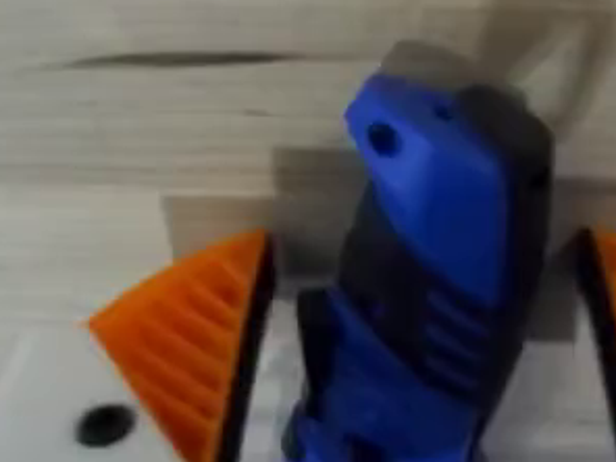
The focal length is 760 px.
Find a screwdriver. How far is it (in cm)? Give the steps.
Pixel: (417, 317)
Edge pixels: (335, 274), (530, 310)
Span in the image = √((530 − 335)² + (310 − 274)²) = 198 px
Actual span ≈ 4.4 cm
Depth = focal length × actual span ÷ span in the image = 760 × 4.4 ÷ 198 = 16.9 cm
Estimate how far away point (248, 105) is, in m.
0.184
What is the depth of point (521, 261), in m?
0.159
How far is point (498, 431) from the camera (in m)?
0.236
